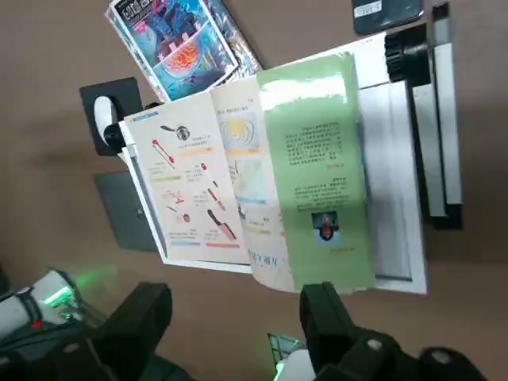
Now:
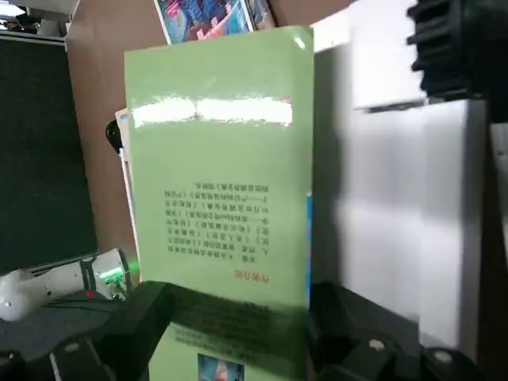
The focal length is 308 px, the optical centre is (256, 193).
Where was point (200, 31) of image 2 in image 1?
[172, 44]
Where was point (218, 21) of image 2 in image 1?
[189, 35]
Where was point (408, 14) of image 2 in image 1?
[384, 54]
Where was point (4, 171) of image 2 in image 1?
out of view
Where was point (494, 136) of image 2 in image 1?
[414, 91]
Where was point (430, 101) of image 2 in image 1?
[391, 82]
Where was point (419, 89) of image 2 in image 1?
[388, 78]
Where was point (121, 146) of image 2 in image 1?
[124, 145]
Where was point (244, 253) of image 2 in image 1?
[330, 155]
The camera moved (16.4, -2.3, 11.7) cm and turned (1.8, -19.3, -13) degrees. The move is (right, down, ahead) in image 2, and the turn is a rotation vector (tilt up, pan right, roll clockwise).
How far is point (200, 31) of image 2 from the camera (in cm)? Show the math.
In image 1: (172, 44)
Lens distortion: small
Without the rotation = (172, 44) rotated by (-1.8, 19.3, 13) degrees = (311, 55)
Parallax in x = 311 - 200 = 111 px
Pixels from centre = 311 - 256 = 55 px
Depth = (focal length × move right - pixels from centre × move ahead) / parallax = (308 × 16.4 - 55 × 11.7) / 111 = (5051.2 - 643.5) / 111 = 4407.7 / 111 = 39.7 cm
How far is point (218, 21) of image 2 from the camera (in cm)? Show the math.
In image 1: (189, 35)
Lens distortion: small
Without the rotation = (189, 35) rotated by (-1.8, 19.3, 13) degrees = (329, 47)
Parallax in x = 329 - 218 = 111 px
Pixels from centre = 329 - 256 = 73 px
Depth = (focal length × move right - pixels from centre × move ahead) / parallax = (308 × 16.4 - 73 × 11.7) / 111 = (5051.2 - 854.1) / 111 = 4197.1 / 111 = 37.8 cm
